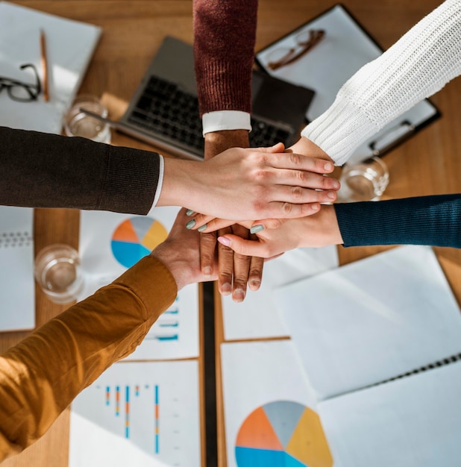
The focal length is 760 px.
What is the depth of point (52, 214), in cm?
125.0
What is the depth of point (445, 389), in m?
1.147
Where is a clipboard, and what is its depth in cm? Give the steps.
Position in the image: (337, 71)
Edge pixels: (292, 30), (409, 136)
Apparent span = sqrt((409 - 292)^2 + (136 - 30)^2) = 158 px
Physical span ≈ 27.4 cm
Distance from the camera = focal length * physical span / apparent span = 760 * 27.4 / 158 = 131.8 cm
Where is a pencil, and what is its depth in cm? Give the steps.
Position in the image: (44, 65)
Edge pixels: (42, 29), (46, 100)
Apparent span = sqrt((46 - 42)^2 + (100 - 29)^2) = 71 px
Physical span ≈ 12.2 cm
Distance from the camera = focal length * physical span / apparent span = 760 * 12.2 / 71 = 130.6 cm
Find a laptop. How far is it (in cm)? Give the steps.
Position in the image: (180, 114)
Edge pixels: (130, 101), (306, 111)
Apparent span = sqrt((306 - 130)^2 + (111 - 101)^2) = 176 px
Physical span ≈ 29.4 cm
Distance from the camera = focal length * physical span / apparent span = 760 * 29.4 / 176 = 127.0 cm
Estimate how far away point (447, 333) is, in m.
1.182
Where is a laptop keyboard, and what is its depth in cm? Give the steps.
Position in the image: (186, 116)
Edge pixels: (136, 104), (287, 142)
Apparent span = sqrt((287 - 136)^2 + (142 - 104)^2) = 156 px
Physical span ≈ 25.7 cm
Distance from the camera = focal length * physical span / apparent span = 760 * 25.7 / 156 = 125.2 cm
